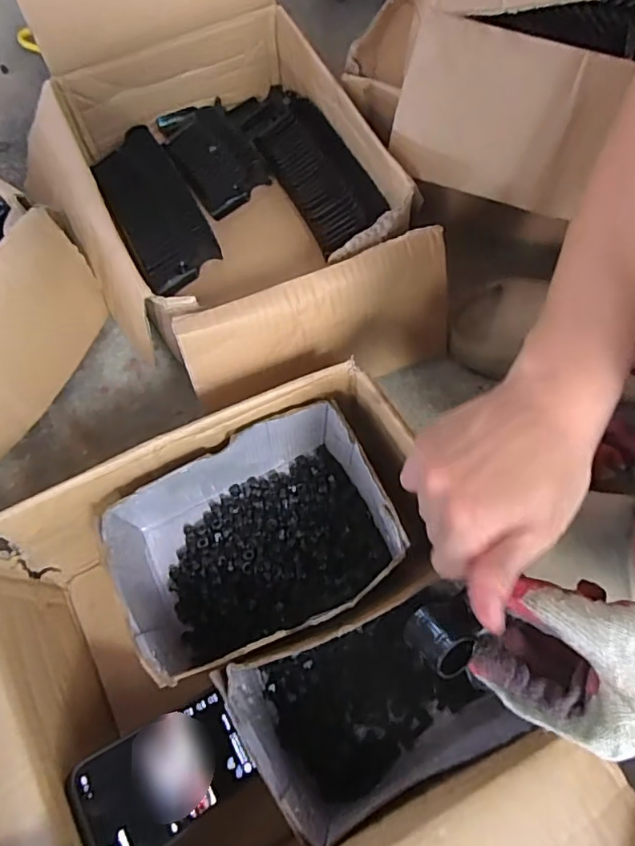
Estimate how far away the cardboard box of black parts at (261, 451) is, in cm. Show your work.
Edge pixels: (124, 608), (380, 481)
True size ≈ 23.7 cm
Size in pixels = √((380 − 124)² + (608 − 481)²) = 286 px
Focal length ≈ 550 px
Depth = focal length × true size / size in pixels = 550 × 23.7 / 286 = 45.6 cm
